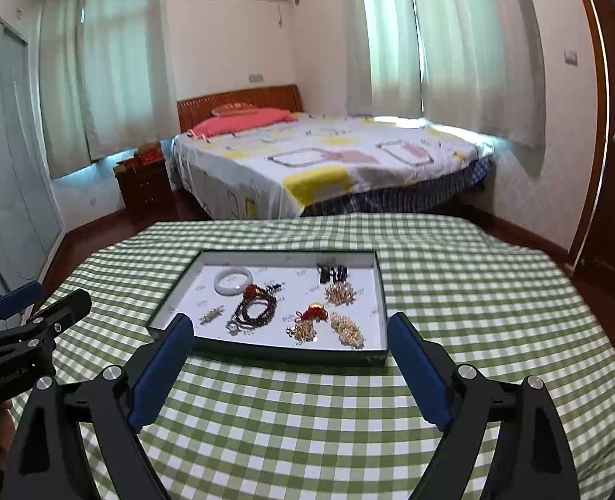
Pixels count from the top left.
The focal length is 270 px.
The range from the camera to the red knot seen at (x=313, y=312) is 14.9 in.
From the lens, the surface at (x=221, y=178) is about 42.9 in away.
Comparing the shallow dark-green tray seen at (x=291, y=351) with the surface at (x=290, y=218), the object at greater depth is the surface at (x=290, y=218).
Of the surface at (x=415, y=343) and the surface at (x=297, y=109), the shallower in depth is the surface at (x=415, y=343).
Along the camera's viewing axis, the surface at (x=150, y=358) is 3.1 in out.
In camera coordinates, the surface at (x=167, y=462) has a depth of 7.6 in.
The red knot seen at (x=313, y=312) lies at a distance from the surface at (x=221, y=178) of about 35.3 in.
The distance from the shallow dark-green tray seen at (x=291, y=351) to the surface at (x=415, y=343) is 8.9 in.
